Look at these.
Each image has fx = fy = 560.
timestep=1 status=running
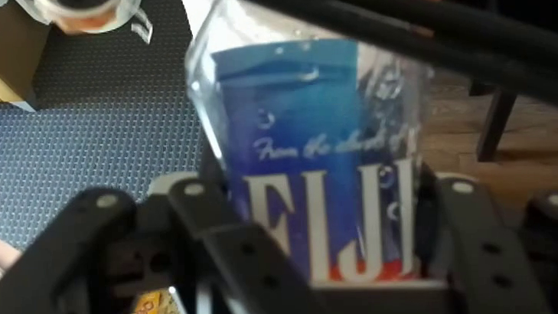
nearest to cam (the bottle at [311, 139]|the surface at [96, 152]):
the bottle at [311, 139]
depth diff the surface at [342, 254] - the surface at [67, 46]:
-209.0 cm
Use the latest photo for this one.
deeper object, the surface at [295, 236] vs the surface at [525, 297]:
the surface at [295, 236]
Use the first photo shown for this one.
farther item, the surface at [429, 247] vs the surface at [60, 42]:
the surface at [60, 42]
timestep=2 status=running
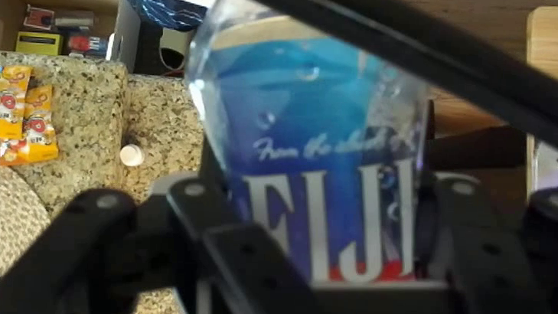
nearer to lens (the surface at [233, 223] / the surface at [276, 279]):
the surface at [276, 279]
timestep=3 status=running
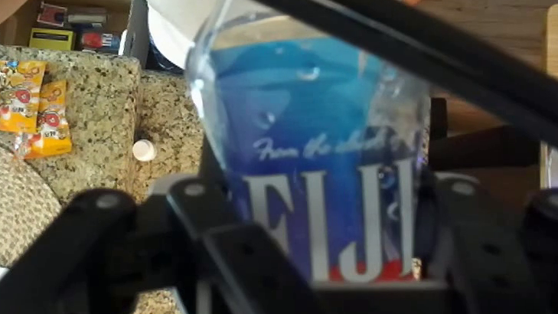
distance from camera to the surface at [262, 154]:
13.3 cm
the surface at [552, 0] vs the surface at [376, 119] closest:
the surface at [376, 119]
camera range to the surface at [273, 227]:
13.6 cm
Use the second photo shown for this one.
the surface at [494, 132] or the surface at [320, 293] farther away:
the surface at [494, 132]
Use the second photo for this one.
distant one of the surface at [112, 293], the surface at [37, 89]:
the surface at [37, 89]
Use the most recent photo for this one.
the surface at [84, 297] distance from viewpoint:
9.7 cm
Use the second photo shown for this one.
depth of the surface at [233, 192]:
14.1 cm
